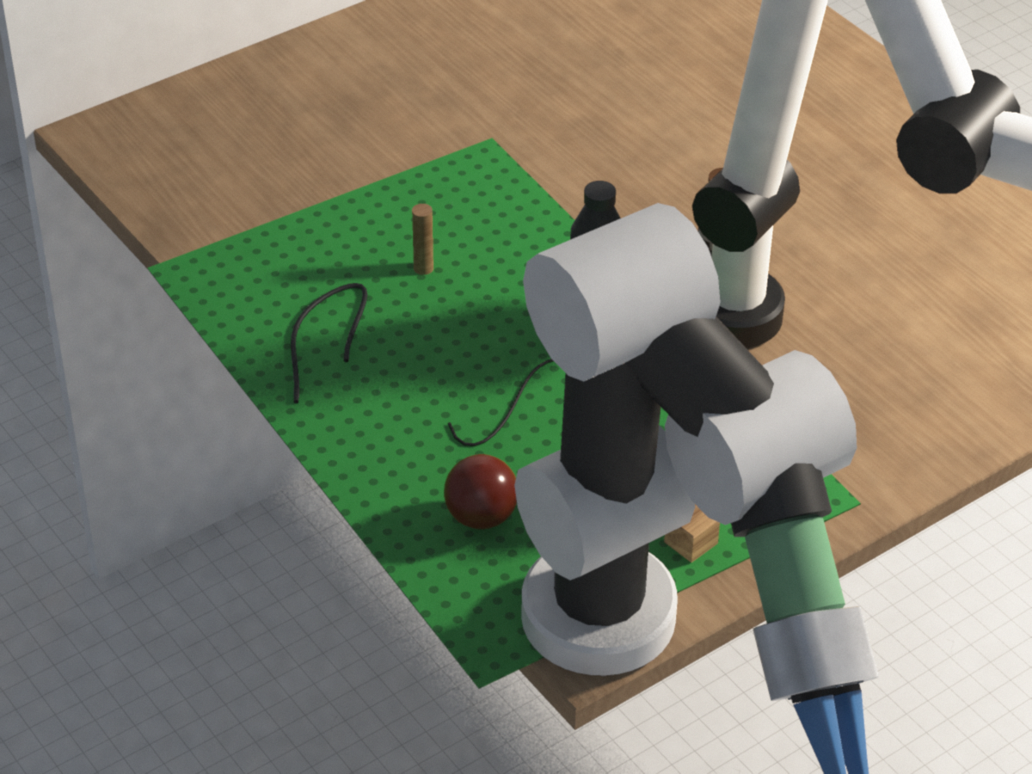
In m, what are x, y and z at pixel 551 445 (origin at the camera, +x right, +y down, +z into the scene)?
(0.033, 0.055, 2.209)

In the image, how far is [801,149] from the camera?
254.0cm

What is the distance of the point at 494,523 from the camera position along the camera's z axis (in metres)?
2.104

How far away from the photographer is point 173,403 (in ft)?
9.620

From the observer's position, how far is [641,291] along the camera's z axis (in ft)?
5.707

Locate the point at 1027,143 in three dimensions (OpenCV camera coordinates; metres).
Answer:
(0.404, -0.193, 1.882)

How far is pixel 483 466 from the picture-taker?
2.095 metres

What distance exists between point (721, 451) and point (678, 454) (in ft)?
0.224

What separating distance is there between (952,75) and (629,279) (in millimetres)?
350

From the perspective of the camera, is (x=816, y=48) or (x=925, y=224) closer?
(x=925, y=224)

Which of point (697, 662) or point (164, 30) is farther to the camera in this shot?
point (697, 662)

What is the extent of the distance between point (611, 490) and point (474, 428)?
357mm

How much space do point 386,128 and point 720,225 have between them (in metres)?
0.489

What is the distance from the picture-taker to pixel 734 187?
2193 mm

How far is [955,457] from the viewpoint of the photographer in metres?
2.205

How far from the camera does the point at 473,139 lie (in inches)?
100.26

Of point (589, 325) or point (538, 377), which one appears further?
point (538, 377)

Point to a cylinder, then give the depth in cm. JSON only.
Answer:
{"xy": [422, 239], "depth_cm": 235.1}
